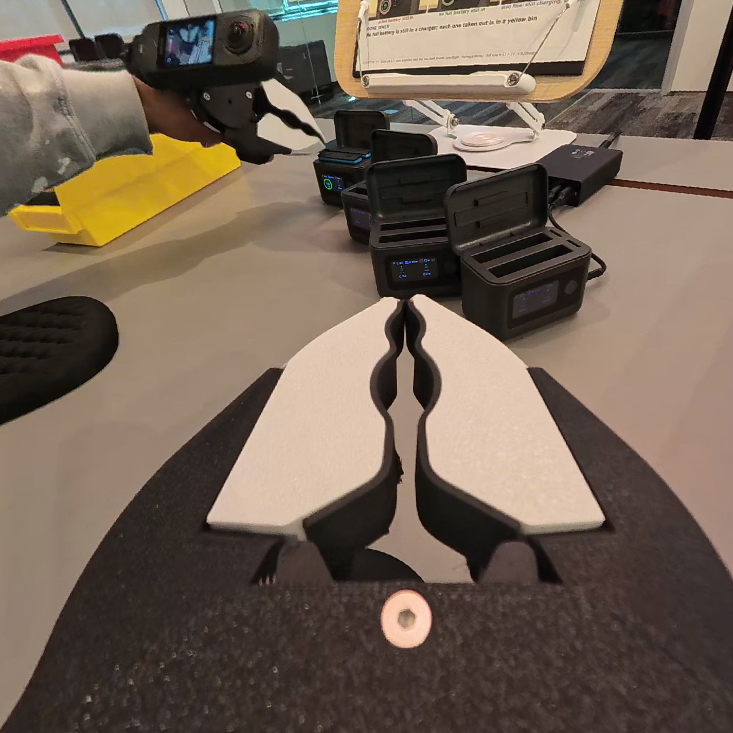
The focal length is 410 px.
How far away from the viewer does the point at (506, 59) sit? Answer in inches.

14.9in

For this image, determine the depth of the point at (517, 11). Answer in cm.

36.3cm

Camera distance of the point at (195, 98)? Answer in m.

0.344m

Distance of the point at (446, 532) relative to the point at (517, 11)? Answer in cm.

49.6cm

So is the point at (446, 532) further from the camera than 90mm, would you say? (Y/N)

N

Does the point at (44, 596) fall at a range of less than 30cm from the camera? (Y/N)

Y

